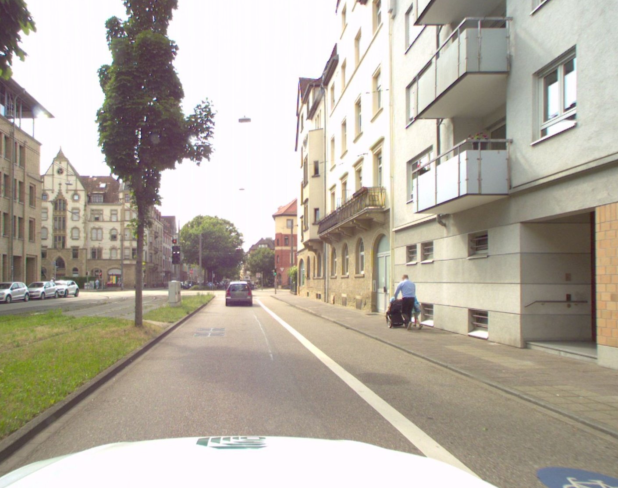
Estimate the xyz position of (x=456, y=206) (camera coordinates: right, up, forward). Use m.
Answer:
(3.75, 0.96, 12.55)

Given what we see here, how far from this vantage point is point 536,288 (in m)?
10.8

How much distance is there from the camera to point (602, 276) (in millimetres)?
8606

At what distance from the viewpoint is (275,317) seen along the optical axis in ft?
59.2

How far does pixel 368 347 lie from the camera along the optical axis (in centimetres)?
1039

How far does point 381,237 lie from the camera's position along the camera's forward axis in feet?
67.5

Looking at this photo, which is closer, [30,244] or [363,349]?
[363,349]

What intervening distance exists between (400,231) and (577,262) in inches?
288

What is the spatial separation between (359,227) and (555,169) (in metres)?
12.5

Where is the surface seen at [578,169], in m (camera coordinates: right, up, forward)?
(4.77, 1.30, 9.11)

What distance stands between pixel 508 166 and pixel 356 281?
13.2 metres

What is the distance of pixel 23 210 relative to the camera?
1372 inches

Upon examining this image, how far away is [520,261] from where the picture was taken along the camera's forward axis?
1073 centimetres

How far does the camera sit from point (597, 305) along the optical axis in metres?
8.65

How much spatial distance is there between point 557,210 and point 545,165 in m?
1.02

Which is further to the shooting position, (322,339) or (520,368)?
(322,339)

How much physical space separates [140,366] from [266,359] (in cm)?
246

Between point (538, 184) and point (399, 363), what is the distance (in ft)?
15.9

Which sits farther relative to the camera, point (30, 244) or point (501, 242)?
point (30, 244)

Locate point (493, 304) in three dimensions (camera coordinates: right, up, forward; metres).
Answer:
(4.41, -1.54, 11.66)

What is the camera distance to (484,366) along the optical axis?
8380 mm

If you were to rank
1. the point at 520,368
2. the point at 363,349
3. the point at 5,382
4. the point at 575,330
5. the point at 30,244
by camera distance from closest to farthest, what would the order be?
the point at 5,382 < the point at 520,368 < the point at 363,349 < the point at 575,330 < the point at 30,244

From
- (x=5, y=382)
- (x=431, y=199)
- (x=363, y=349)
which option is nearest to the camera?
(x=5, y=382)
